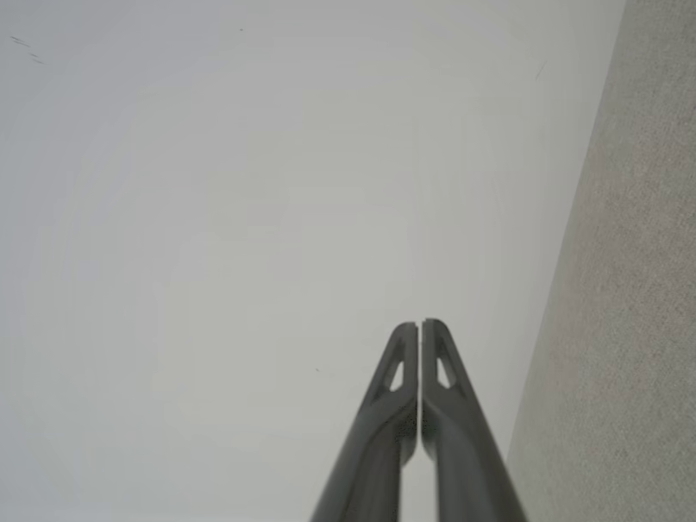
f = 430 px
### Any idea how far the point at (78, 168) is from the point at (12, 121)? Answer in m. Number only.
0.09

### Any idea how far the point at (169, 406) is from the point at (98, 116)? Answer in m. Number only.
0.49

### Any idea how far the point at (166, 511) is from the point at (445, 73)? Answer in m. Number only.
1.00

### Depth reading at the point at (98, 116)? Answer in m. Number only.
0.57

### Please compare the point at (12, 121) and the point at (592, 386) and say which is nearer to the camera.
point at (592, 386)

